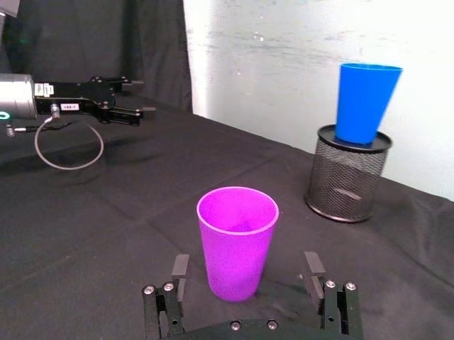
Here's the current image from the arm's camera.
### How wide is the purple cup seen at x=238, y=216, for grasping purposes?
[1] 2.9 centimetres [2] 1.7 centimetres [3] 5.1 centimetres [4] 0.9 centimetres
[3] 5.1 centimetres

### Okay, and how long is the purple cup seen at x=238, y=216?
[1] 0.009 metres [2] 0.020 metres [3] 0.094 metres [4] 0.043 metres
[3] 0.094 metres

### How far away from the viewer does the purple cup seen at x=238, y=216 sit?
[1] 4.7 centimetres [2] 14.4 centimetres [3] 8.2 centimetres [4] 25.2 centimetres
[4] 25.2 centimetres

